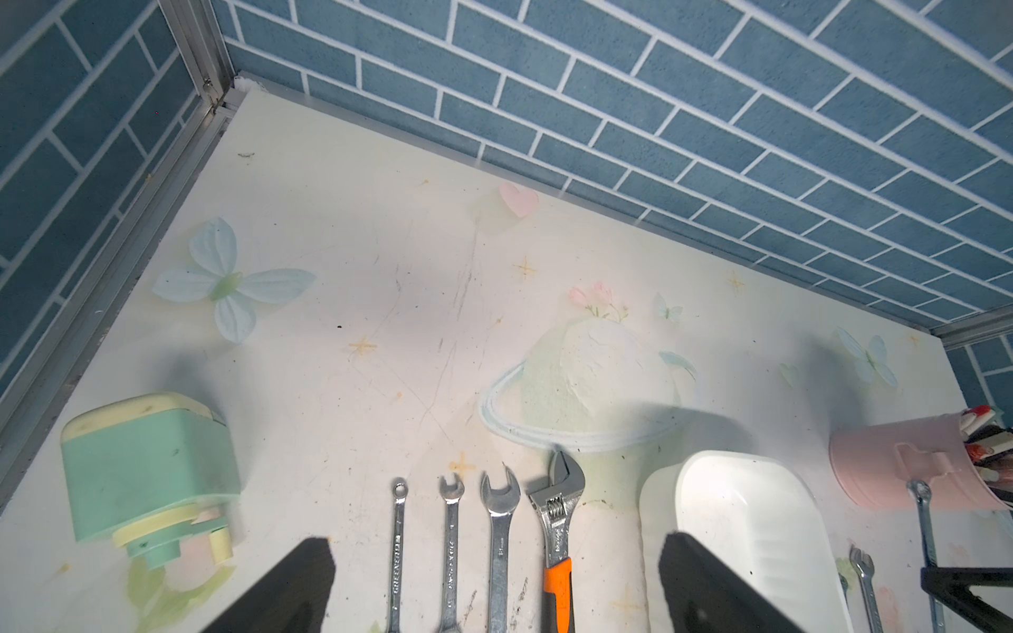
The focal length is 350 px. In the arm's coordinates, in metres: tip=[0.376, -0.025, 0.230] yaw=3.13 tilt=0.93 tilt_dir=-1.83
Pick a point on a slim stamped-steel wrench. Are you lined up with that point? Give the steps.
Slim stamped-steel wrench: pixel (399, 482)
Going straight down, the gripper lands at: (410, 516)
Gap right in the picture ≈ -0.011 m
Gap up in the picture ≈ 0.024 m
Picture right, in the arm's axes = (cos(yaw), sin(yaw)) = (cos(3.13), sin(3.13)) = (-1.000, 0.012)
Picture up, in the arm's axes = (-sin(yaw), cos(yaw)) = (-0.012, -1.000)
Move = gap right × picture right + gap up × picture up = -0.011 × (-1.000, 0.012) + 0.024 × (-0.012, -1.000) = (0.011, -0.024) m
Goal = tip + move = (0.376, -0.025) + (0.011, -0.024) = (0.387, -0.049) m
Length of the move = √(0.011² + (-0.024)²) = 0.026 m
Lined up (within 0.02 m)? 0.026 ≥ 0.02, so no
